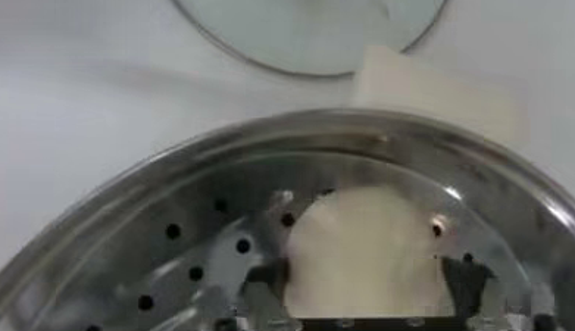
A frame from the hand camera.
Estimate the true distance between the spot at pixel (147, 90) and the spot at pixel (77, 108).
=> It's about 5.2 cm.
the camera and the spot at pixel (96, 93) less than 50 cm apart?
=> Yep
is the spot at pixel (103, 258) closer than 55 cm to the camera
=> Yep
